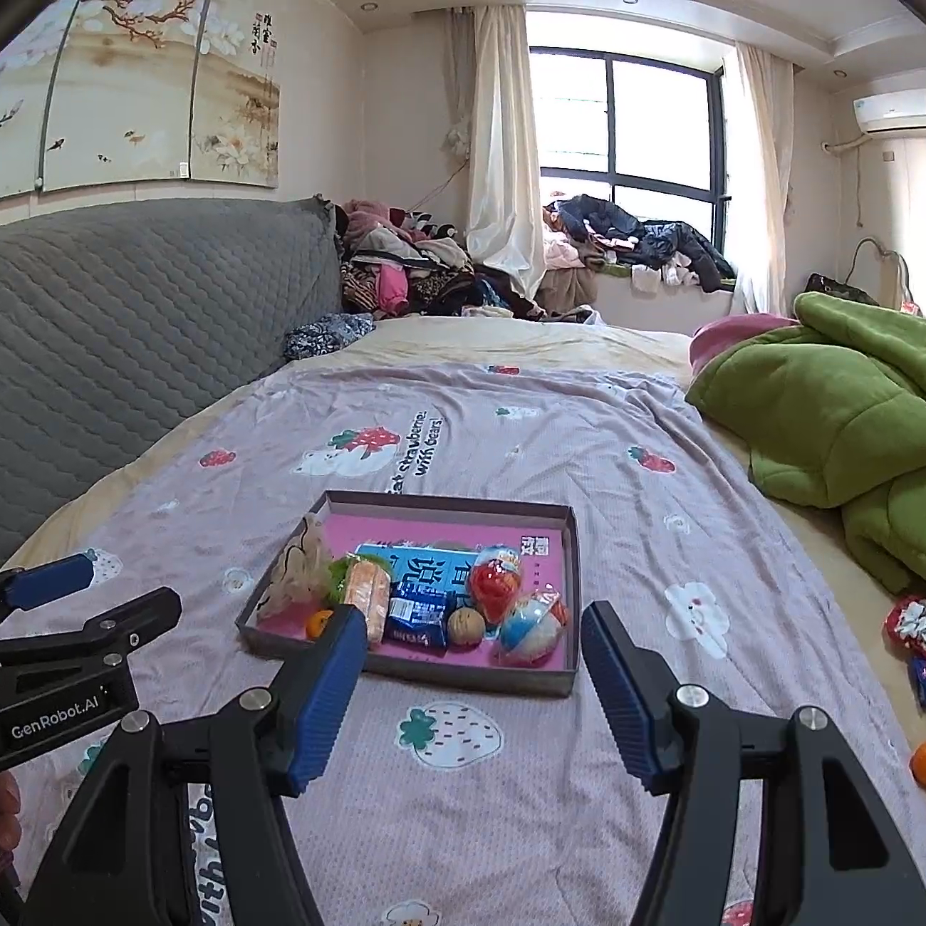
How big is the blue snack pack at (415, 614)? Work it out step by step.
True size ≈ 5.0 cm
Opposite edges: (388, 610), (446, 620)
Apparent size = √((446 − 388)² + (620 − 610)²) = 59 px
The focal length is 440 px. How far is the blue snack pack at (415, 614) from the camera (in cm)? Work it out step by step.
Distance from the camera = focal length × true size ÷ apparent size = 440 × 5.0 ÷ 59 = 37.3 cm
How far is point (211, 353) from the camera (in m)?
0.95
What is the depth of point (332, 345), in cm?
128.2
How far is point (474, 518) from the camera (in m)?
0.50
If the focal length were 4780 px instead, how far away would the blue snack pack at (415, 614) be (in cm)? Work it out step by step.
Distance from the camera = focal length × true size ÷ apparent size = 4780 × 5.0 ÷ 59 = 405.1 cm
